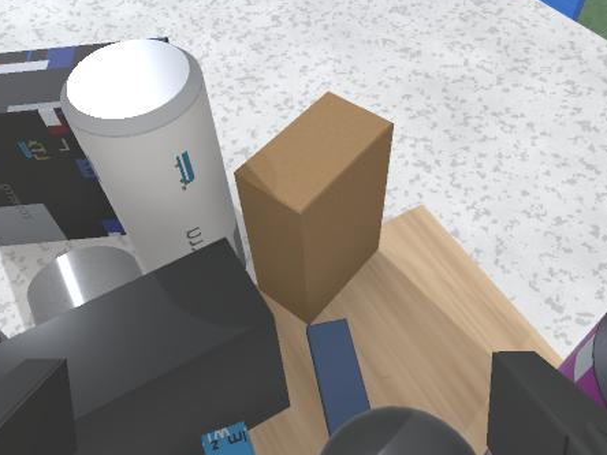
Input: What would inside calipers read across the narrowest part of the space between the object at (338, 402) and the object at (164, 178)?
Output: ~46 mm.
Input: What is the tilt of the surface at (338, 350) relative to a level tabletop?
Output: ~0°.
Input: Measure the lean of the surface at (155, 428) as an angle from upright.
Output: ~0°.
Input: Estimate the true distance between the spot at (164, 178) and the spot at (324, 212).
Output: ~65 mm.
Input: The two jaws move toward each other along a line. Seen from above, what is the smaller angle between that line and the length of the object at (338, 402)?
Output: ~80°.
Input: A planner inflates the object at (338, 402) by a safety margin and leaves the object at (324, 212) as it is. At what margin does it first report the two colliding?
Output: ~5 mm.
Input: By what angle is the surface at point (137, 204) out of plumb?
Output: ~0°.
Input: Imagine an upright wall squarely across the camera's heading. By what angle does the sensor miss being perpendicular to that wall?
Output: ~37°.
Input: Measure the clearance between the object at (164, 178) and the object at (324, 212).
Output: ~10 mm.
